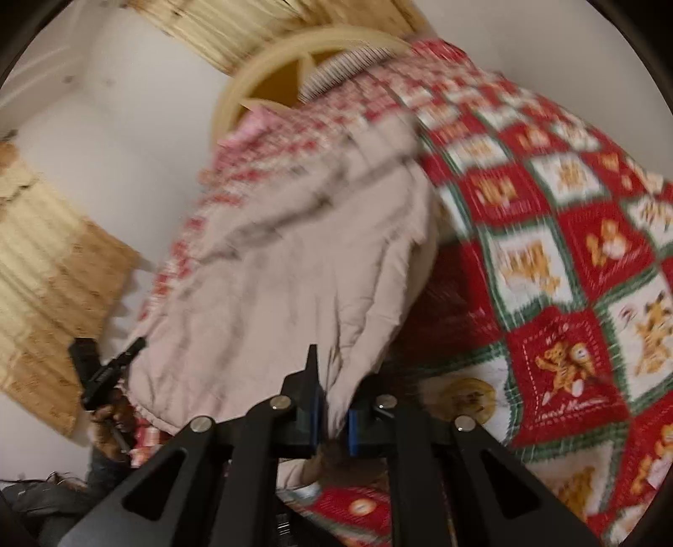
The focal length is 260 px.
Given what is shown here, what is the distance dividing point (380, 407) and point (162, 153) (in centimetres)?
281.2

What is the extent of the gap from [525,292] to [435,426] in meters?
0.155

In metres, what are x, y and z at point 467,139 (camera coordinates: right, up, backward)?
(0.196, 0.208, -0.284)

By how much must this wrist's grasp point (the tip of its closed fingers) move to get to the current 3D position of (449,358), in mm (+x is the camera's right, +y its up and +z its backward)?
(88, -17, -43)

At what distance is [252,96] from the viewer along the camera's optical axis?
1.507 m

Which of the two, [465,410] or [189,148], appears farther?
[189,148]

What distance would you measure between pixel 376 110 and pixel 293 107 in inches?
54.26

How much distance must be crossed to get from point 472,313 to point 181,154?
2.662 m

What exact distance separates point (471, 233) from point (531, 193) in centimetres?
8.8

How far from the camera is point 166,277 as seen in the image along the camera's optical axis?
36.99 inches

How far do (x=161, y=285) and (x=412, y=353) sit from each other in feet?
3.483

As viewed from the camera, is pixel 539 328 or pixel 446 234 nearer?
pixel 539 328

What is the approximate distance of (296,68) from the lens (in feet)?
4.361

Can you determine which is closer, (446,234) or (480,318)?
(480,318)

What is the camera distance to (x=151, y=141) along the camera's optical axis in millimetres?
1780

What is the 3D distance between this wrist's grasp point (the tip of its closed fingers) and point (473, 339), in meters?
0.113

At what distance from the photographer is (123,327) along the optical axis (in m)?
1.452

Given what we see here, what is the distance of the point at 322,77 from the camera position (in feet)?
3.769

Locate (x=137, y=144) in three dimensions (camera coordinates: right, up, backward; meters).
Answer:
(-1.923, 1.432, -1.764)

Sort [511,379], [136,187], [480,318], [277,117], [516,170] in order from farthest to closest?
[136,187] → [277,117] → [516,170] → [480,318] → [511,379]

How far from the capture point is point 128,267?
61.26 inches

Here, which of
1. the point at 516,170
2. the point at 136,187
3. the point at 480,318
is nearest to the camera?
the point at 480,318

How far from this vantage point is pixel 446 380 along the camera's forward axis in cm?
16.5

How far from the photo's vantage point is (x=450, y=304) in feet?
0.637

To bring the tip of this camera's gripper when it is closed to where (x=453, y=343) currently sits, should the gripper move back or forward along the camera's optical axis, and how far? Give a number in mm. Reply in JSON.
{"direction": "forward", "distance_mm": 47}

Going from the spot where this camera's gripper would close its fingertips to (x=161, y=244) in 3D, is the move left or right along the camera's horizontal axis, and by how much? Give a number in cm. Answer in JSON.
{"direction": "left", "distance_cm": 147.5}

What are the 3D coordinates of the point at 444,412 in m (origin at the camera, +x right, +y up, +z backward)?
(0.081, -0.087, -0.153)
